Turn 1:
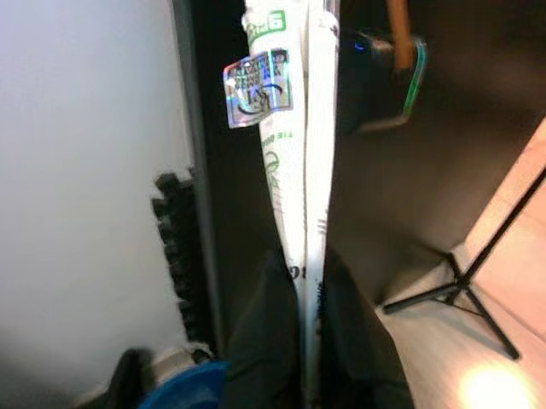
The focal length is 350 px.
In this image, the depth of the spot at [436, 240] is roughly 0.933 metres.
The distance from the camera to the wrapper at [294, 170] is 0.090 metres.
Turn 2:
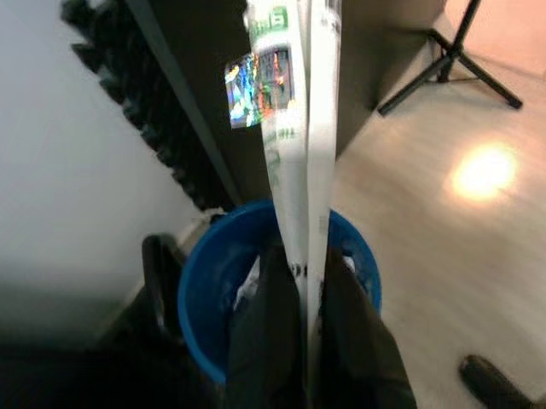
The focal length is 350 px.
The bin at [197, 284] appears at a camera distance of 0.556 metres.
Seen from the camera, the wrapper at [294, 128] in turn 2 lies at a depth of 0.075 metres.
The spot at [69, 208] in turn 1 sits 0.469 metres from the camera.
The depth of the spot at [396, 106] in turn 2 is 0.971 metres.
